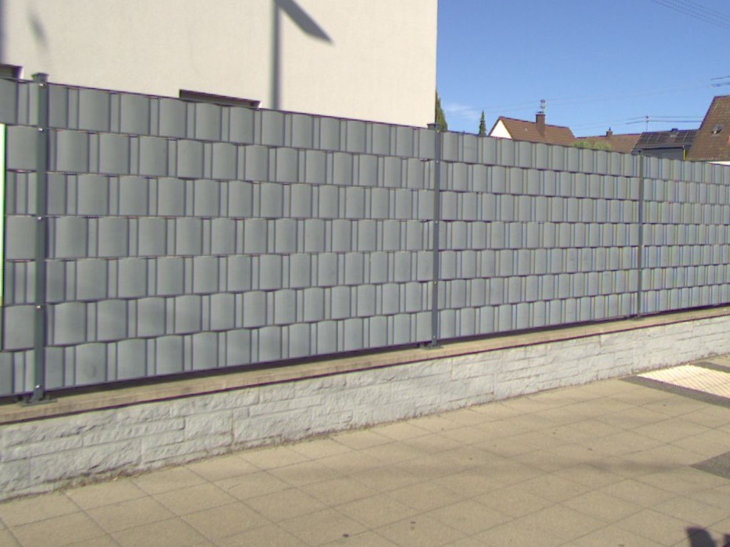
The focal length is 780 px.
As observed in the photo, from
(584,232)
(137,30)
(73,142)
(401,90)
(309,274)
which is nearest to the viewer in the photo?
(73,142)

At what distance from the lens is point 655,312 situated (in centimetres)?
706

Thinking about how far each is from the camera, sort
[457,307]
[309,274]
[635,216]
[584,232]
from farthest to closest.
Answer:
1. [635,216]
2. [584,232]
3. [457,307]
4. [309,274]

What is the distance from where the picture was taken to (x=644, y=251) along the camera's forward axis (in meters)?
6.79

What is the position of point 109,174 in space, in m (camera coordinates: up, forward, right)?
(0.48, 3.94, -1.26)

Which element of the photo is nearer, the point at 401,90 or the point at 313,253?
the point at 313,253

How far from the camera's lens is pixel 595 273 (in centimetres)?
639

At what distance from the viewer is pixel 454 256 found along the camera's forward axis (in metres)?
5.39

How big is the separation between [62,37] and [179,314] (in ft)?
17.6

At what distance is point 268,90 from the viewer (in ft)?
33.1

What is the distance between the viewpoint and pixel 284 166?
4.53 meters

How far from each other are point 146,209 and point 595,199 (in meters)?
3.83

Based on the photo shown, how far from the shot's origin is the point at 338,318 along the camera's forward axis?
4815 millimetres

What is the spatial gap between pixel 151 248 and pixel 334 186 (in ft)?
3.94

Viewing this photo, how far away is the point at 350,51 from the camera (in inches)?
431

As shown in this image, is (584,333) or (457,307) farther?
(584,333)

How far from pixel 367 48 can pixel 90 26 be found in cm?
404

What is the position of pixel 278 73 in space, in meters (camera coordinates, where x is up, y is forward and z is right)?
(2.53, 10.16, -1.13)

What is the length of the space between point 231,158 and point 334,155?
706 mm

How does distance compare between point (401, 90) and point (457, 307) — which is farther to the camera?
point (401, 90)

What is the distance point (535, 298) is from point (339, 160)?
2093 millimetres

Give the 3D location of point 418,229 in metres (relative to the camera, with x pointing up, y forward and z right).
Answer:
(0.29, 5.19, 0.37)

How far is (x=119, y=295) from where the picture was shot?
401 cm
